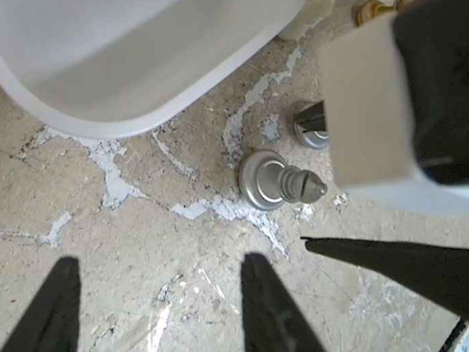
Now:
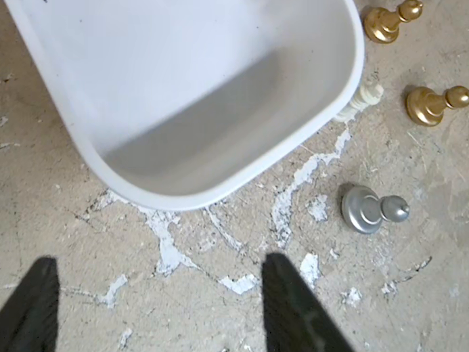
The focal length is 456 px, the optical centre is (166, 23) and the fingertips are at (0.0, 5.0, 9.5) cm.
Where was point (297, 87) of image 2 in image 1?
[246, 1]
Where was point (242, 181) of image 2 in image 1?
[190, 99]
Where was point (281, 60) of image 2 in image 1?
out of view
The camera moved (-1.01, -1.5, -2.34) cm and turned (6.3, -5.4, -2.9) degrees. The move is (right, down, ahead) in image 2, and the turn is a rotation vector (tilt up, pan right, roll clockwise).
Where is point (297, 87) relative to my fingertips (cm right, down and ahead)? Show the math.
Match in image 1: (246, 1)
Lens distortion: small, but non-square pixels can throw off triangulation
Depth by eye ≈ 27.0 cm
Right of the camera ≈ 7.8 cm
Down from the camera ≈ 3.5 cm
Offset = (right, down, depth) − fingertips = (7.8, 3.5, 27.0) − (0.0, 5.0, 9.5) = (7.8, -1.5, 17.5) cm
Between the fingers? no
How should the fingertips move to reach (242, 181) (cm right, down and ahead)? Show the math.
Match in image 1: (190, 99)
Lens distortion: small, but non-square pixels can throw off triangulation
Depth by eye ≈ 19.8 cm
Right of the camera ≈ 3.3 cm
Down from the camera ≈ 6.4 cm
Offset = (right, down, depth) − fingertips = (3.3, 6.4, 19.8) − (0.0, 5.0, 9.5) = (3.3, 1.4, 10.3) cm
Between the fingers? no
